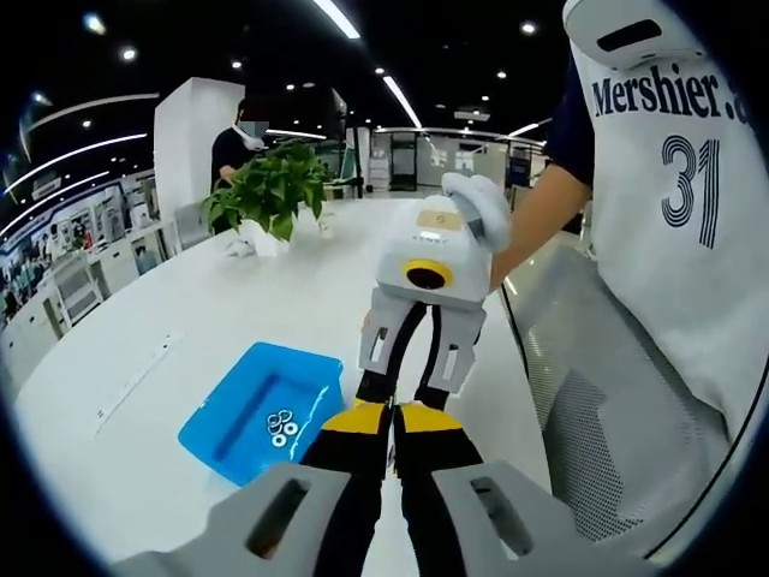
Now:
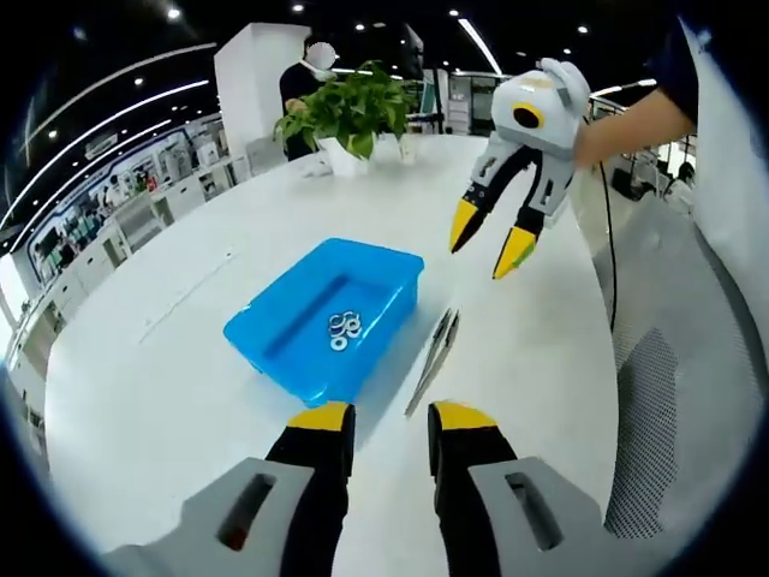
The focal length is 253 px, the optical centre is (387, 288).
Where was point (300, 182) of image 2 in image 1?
[226, 262]
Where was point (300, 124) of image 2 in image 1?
[225, 206]
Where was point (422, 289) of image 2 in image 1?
[345, 381]
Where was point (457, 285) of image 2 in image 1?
hidden
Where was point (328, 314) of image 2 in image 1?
[266, 413]
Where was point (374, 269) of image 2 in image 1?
[300, 369]
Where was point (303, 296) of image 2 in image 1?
[240, 398]
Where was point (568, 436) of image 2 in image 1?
hidden
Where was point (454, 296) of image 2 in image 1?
hidden
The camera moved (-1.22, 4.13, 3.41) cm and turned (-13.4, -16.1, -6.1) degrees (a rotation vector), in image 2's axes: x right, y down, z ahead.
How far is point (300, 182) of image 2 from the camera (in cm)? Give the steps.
Match in image 1: (226, 262)
Lens distortion: too large to triangulate
Depth by eye ≈ 72.2 cm
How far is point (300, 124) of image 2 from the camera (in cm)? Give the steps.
Match in image 1: (225, 206)
Lens distortion: too large to triangulate
Depth by eye ≈ 53.0 cm
